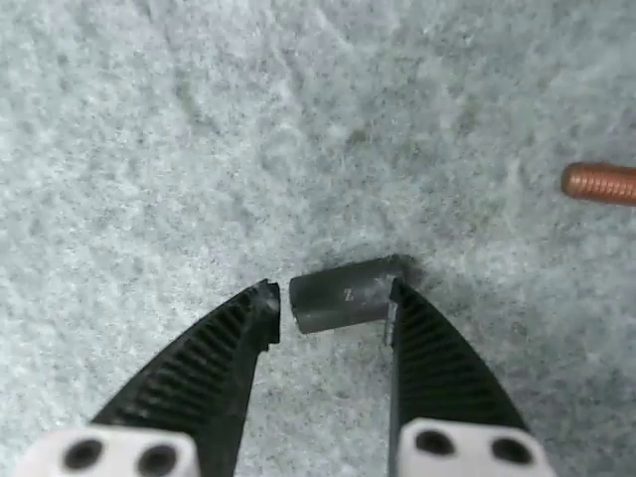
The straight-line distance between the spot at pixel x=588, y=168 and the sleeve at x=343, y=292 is 73 mm.
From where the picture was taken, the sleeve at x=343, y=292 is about 135 mm away.
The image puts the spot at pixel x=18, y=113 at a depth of 152 mm.
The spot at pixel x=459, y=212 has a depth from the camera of 131 mm.
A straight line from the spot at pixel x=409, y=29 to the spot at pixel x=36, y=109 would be 123 mm long.
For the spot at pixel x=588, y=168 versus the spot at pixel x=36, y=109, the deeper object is the spot at pixel x=36, y=109.
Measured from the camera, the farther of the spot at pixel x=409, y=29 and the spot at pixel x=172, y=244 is the spot at pixel x=172, y=244.
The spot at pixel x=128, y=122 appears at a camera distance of 147 mm.
